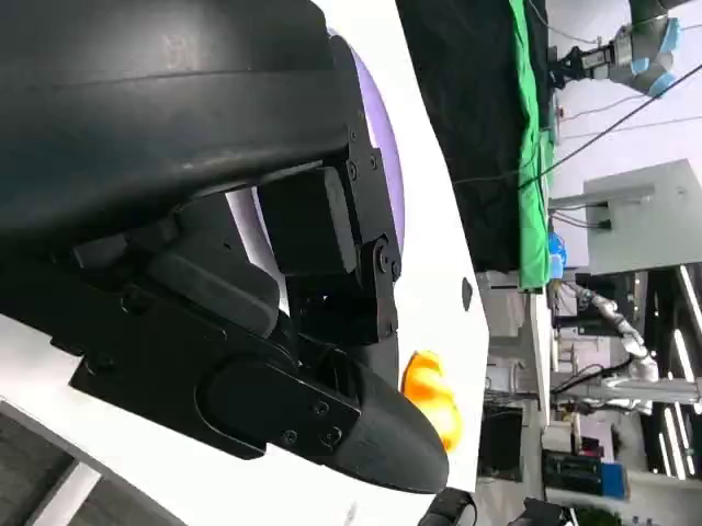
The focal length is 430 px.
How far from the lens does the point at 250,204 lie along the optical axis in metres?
0.231

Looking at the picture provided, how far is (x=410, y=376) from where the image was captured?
40.9 cm

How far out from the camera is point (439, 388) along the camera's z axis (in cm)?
41.5
